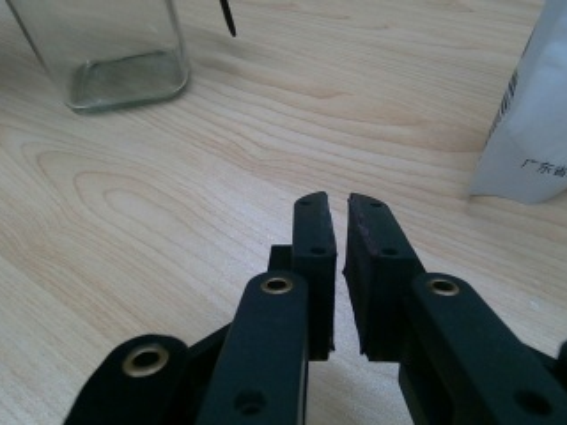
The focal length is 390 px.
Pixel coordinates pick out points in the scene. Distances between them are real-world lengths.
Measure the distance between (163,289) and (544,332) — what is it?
0.439 feet

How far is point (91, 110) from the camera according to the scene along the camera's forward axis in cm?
22.5

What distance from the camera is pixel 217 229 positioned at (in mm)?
162

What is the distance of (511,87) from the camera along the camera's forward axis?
146 millimetres

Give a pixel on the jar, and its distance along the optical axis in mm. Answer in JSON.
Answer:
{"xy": [101, 43], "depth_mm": 190}

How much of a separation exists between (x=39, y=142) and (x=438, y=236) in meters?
0.203

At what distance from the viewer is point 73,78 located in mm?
201

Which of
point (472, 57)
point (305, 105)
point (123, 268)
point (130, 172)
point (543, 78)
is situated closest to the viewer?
point (543, 78)

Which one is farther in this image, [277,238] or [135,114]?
[135,114]

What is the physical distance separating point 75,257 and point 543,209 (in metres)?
0.195

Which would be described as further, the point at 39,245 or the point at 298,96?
the point at 298,96

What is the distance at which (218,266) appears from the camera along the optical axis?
0.149 meters

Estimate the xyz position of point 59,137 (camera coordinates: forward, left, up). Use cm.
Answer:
(21.0, 11.8, 4.0)

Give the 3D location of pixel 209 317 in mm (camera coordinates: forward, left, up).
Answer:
(136, 25, -37)

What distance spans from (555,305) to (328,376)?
85 millimetres

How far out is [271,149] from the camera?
194 millimetres

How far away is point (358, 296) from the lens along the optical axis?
8.5cm

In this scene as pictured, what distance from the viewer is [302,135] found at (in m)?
0.200
